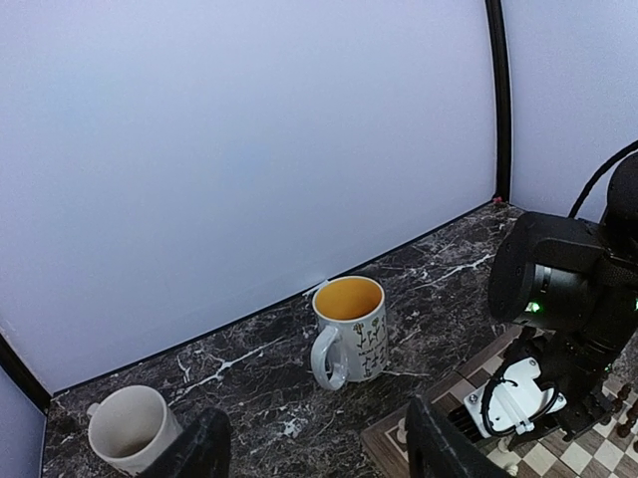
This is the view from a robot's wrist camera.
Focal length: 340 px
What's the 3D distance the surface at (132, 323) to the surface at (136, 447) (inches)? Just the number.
10.6
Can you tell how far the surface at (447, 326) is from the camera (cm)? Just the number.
48.1
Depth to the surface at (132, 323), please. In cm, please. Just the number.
52.2
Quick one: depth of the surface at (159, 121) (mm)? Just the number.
441
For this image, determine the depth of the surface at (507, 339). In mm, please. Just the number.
398
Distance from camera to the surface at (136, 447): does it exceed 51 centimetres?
No.
